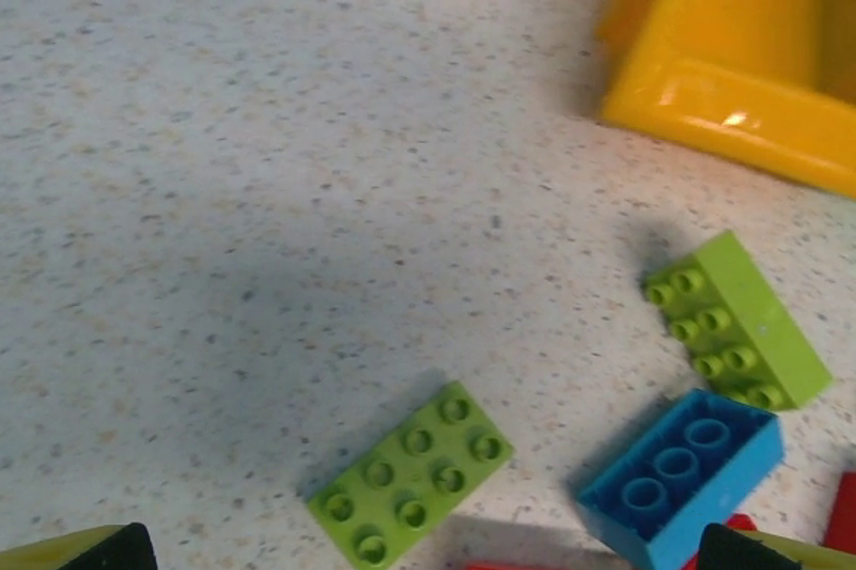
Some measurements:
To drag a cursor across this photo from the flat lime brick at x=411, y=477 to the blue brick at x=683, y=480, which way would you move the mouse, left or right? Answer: right
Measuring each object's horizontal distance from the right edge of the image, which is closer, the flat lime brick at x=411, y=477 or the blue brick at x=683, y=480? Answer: the blue brick
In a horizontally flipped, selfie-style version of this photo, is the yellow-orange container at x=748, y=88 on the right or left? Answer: left
